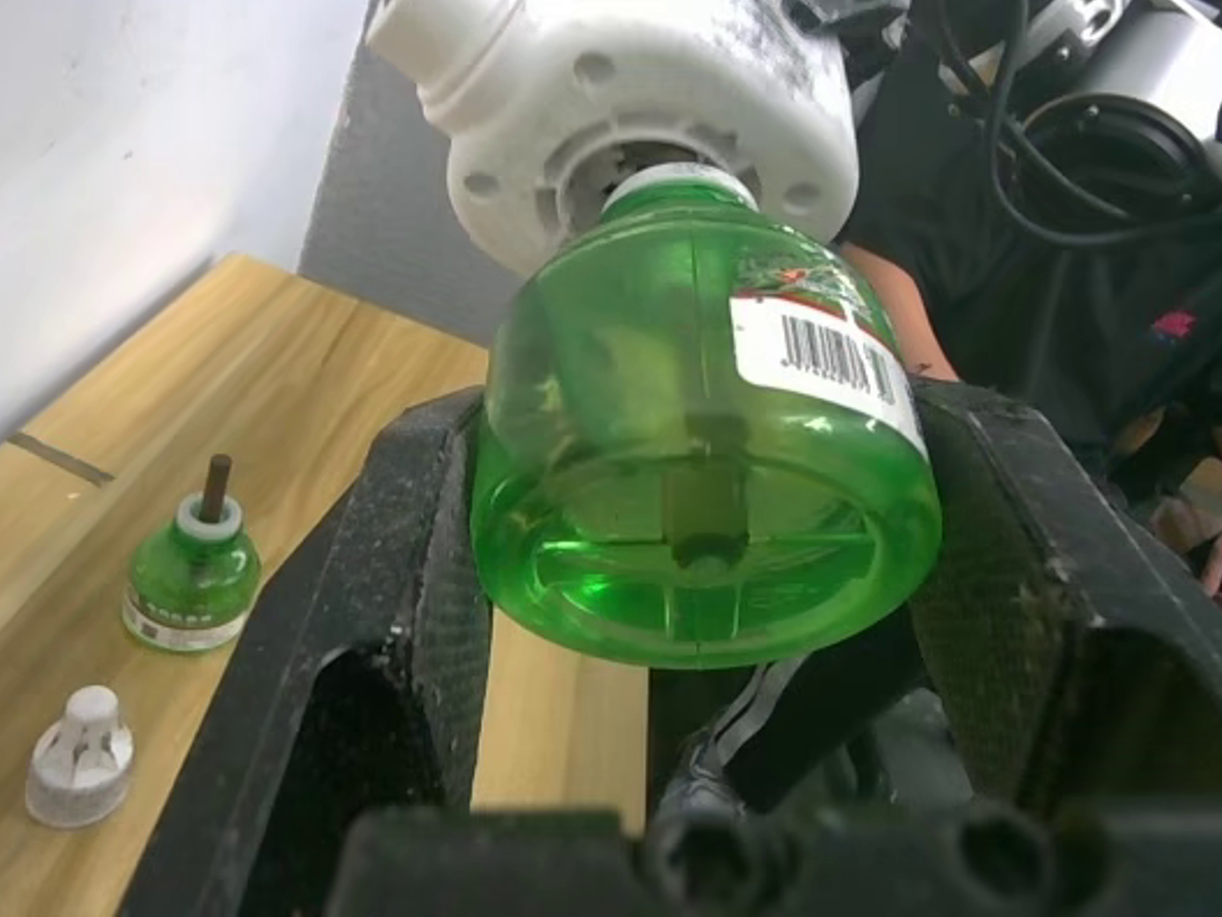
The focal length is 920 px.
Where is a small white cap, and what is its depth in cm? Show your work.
Pixel: (86, 753)
Edges: (68, 827), (96, 687)
Size in the image = √((96 − 68)² + (827 − 687)²) = 143 px
Physical size ≈ 4.1 cm
Depth = focal length × physical size ÷ size in the image = 920 × 4.1 ÷ 143 = 26.4 cm
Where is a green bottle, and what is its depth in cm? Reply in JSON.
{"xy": [193, 575], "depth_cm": 31.0}
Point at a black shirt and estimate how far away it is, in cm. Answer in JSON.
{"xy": [1190, 320], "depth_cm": 92.7}
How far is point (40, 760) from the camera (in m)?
0.253
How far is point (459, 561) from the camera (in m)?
0.079
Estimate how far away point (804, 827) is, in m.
0.054
